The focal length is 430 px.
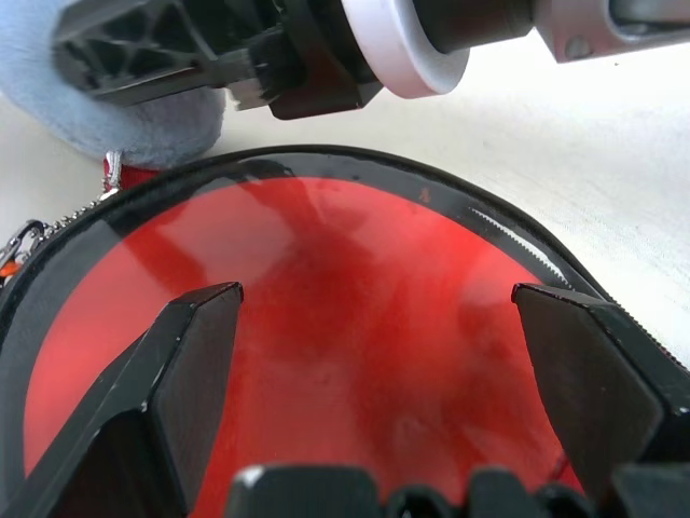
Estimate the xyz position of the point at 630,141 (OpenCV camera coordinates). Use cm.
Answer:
(14.0, -5.8, 20.6)

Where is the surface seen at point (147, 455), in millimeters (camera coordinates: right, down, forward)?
(-28, 28, 60)

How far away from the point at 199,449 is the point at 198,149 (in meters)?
0.120

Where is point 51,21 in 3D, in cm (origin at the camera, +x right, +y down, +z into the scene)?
(-8.5, -6.9, 12.1)

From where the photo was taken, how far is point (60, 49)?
0.119 m

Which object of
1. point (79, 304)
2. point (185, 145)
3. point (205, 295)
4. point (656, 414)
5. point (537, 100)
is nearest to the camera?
point (656, 414)

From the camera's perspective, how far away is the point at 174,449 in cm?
6.3

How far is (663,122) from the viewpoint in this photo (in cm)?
21.7

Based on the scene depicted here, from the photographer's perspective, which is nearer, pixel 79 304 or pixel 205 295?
pixel 205 295

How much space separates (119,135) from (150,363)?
0.110m

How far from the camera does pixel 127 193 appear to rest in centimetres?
13.5

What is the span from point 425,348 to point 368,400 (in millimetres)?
21

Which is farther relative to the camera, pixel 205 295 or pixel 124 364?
pixel 205 295

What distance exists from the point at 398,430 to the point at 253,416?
35 millimetres

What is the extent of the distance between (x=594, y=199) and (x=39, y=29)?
20.8cm

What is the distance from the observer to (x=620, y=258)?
0.161m

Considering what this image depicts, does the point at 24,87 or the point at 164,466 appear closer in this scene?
the point at 164,466

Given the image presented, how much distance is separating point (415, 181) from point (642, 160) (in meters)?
0.128

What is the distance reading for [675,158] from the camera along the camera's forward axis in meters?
0.201

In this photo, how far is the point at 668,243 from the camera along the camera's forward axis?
0.167 m

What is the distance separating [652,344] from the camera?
0.218 ft

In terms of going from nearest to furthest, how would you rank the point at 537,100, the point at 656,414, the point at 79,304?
the point at 656,414 < the point at 79,304 < the point at 537,100

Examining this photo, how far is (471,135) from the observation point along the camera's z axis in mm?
204
